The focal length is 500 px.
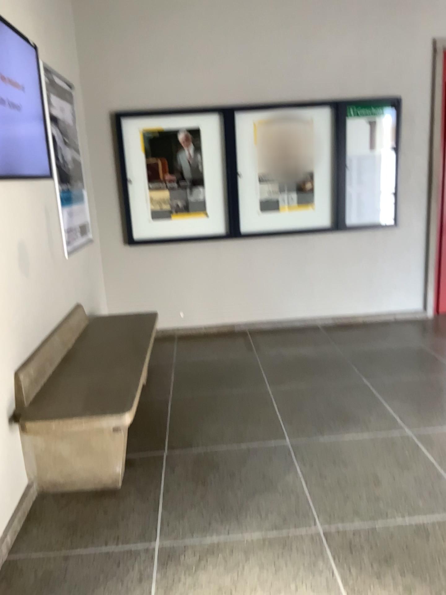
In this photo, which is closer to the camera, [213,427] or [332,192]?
[213,427]

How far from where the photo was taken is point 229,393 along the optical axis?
11.2 ft

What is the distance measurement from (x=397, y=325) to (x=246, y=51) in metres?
2.77

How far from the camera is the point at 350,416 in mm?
3020

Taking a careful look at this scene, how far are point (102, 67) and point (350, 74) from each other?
2.10m

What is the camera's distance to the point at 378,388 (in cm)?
338

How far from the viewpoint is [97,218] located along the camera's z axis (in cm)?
442

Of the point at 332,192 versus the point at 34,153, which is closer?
the point at 34,153

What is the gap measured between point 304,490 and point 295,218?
2731mm

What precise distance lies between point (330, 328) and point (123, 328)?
210 cm

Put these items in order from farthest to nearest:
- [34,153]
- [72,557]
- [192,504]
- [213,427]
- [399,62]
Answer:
[399,62] → [213,427] → [34,153] → [192,504] → [72,557]

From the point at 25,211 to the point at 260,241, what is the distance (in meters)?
2.40

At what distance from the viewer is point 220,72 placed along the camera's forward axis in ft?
13.8

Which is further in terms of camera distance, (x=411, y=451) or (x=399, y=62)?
(x=399, y=62)

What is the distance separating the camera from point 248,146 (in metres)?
4.37

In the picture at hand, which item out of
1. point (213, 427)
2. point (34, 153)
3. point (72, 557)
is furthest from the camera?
point (213, 427)

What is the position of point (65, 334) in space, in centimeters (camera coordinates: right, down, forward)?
(-97, 24, 305)

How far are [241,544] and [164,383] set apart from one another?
1702 millimetres

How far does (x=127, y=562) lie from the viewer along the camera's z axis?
6.43 feet

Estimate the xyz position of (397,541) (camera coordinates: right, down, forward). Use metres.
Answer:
(0.70, 0.99, 2.01)

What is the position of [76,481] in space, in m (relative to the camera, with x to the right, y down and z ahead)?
(-0.71, 0.90, 2.42)

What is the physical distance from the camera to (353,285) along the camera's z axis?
4723 millimetres

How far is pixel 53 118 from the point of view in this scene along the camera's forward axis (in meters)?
3.15
